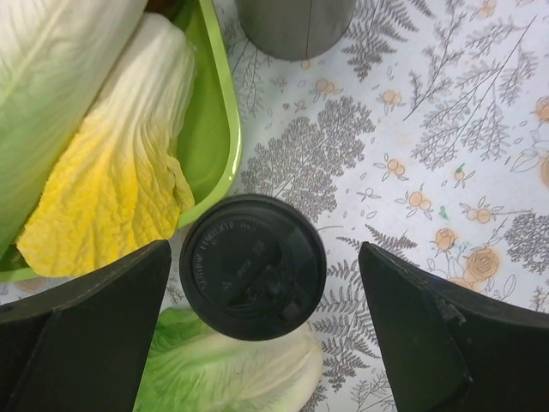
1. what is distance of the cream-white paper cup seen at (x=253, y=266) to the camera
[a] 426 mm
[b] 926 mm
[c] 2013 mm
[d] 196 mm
d
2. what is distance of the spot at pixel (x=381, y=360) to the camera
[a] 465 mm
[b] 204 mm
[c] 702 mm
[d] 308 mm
d
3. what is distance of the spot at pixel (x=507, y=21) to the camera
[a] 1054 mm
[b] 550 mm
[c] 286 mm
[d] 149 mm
c
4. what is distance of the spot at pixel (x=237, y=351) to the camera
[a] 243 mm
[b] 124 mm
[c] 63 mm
a
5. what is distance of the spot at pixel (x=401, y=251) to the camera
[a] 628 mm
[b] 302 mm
b
